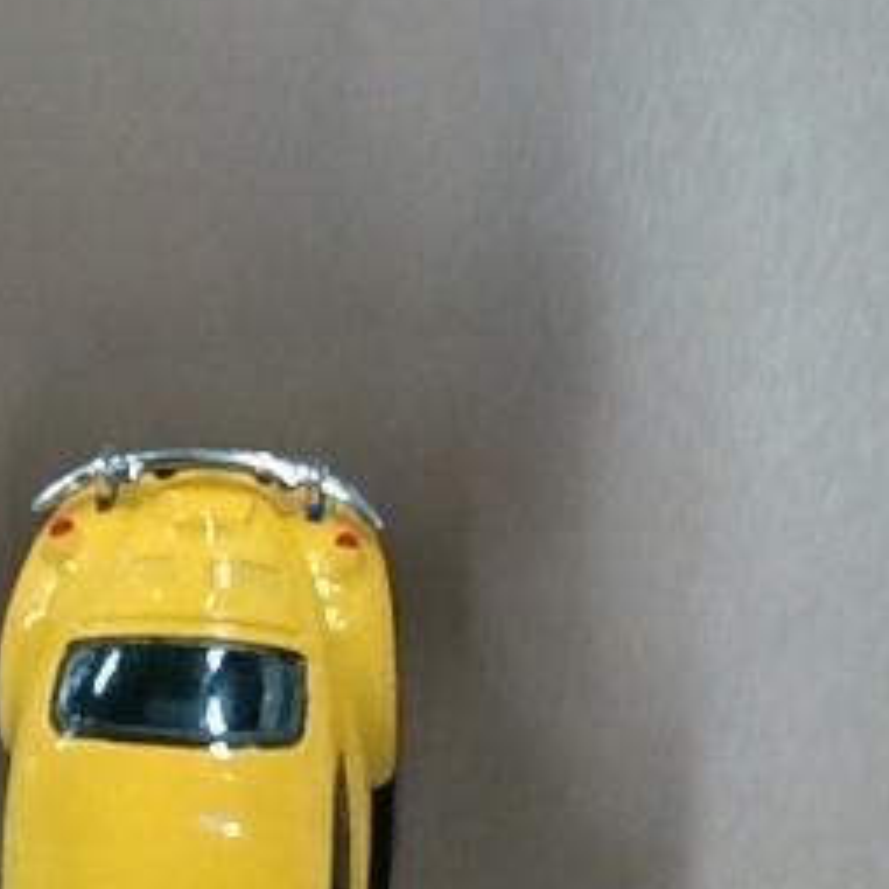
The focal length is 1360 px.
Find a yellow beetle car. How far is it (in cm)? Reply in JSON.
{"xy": [197, 649], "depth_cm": 13.8}
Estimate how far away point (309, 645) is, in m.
0.139
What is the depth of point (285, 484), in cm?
15.3
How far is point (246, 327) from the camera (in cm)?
16.1
